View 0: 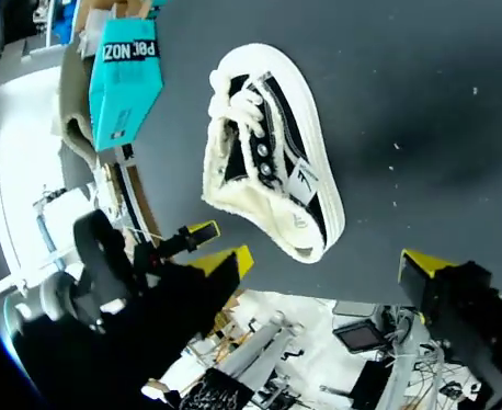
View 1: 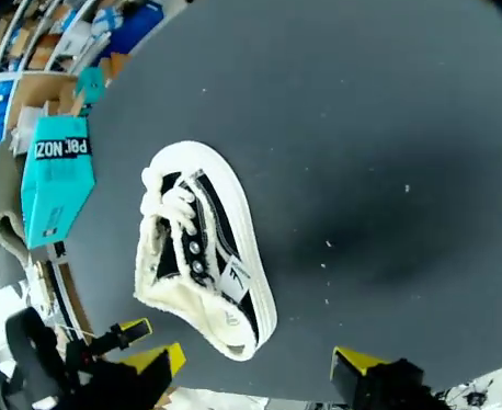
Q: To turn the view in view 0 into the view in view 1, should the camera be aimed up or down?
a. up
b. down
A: a
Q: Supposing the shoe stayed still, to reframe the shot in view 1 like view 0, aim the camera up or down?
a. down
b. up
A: a
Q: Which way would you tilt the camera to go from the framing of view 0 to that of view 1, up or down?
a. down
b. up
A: b
